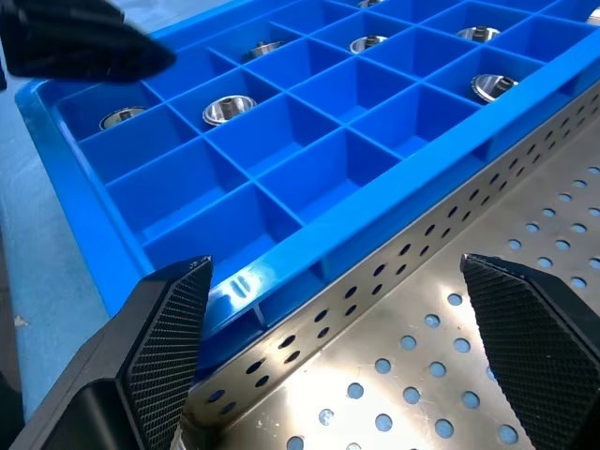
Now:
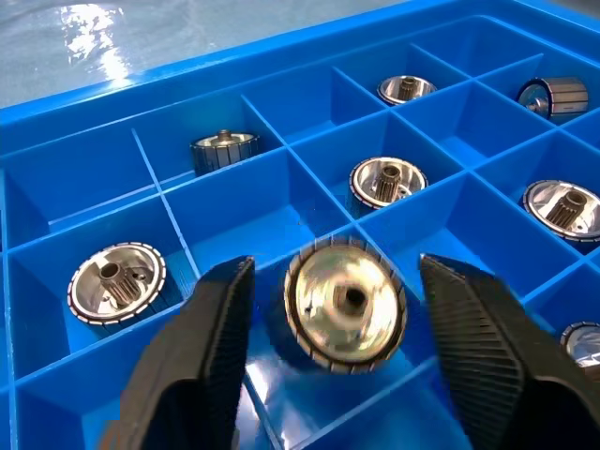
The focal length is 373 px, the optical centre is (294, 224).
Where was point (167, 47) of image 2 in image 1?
hidden
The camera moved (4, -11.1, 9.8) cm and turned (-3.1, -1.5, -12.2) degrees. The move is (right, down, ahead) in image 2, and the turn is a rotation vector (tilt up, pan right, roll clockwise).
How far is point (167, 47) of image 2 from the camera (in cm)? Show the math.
In image 1: hidden, so can't triangulate
Depth ≈ 31.3 cm
